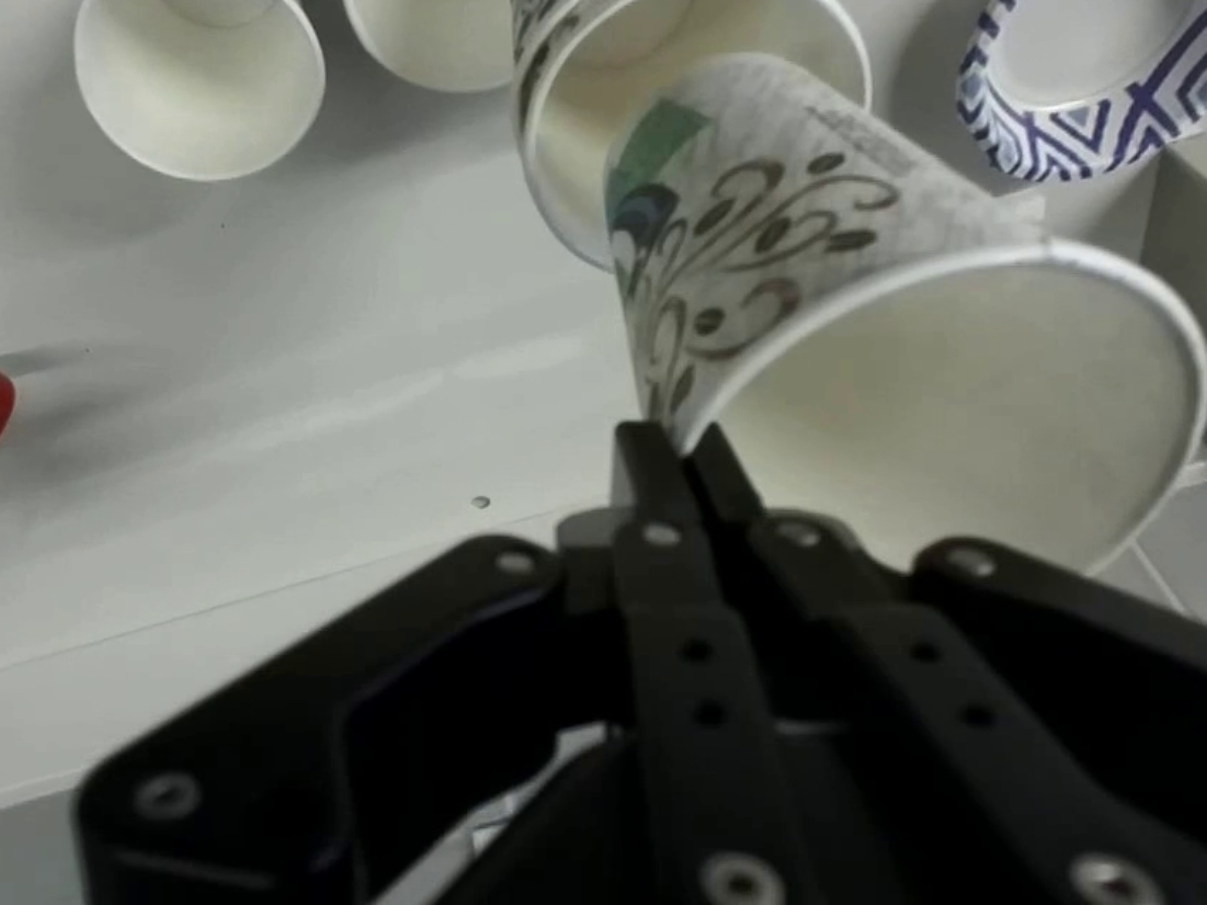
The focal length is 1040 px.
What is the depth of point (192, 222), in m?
0.539
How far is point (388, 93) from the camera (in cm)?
50.2
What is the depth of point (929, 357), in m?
0.204
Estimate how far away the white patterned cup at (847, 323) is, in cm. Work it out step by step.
True size: about 12.1 cm
Edges: (607, 183), (1159, 505)
Apparent size = sqrt((1159 - 607)^2 + (505 - 183)^2) = 639 px
Distance from the camera = focal length * true size / apparent size = 1040 * 12.1 / 639 = 19.7 cm
